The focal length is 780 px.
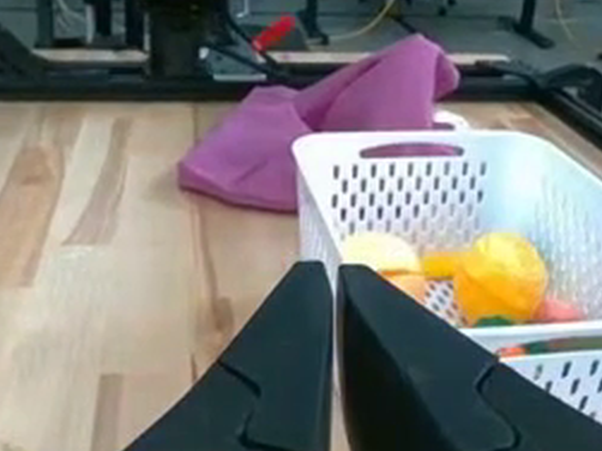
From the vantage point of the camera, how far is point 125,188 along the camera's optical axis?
0.594 meters

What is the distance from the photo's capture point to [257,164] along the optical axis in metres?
0.609

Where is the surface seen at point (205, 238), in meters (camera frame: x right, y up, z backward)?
(-0.066, -0.008, -0.535)

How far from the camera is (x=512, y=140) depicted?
488 millimetres

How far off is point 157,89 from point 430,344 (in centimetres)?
71.6

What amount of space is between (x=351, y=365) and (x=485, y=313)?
346 mm

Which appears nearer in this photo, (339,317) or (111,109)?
(339,317)

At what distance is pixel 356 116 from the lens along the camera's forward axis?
597mm

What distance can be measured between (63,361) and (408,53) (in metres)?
0.344

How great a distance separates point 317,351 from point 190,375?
0.345 metres

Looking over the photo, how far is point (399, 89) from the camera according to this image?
58.1 centimetres

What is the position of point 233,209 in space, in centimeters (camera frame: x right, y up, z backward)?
(-5.0, 1.2, -57.2)

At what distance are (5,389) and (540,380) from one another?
0.838 ft

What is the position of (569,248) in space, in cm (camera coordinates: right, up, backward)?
(15.2, -1.2, -44.9)

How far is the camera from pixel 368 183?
1.582 feet

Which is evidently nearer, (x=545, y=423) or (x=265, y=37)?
(x=545, y=423)

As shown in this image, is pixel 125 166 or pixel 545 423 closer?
pixel 545 423

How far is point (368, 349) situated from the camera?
0.279 feet

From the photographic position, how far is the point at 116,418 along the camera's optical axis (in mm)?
381

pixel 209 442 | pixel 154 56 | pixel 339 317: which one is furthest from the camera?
pixel 154 56

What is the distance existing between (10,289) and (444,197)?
0.899 feet

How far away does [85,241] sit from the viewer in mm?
522

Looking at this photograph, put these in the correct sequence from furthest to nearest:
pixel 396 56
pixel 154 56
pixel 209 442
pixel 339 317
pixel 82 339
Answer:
pixel 154 56 > pixel 396 56 > pixel 82 339 > pixel 339 317 > pixel 209 442
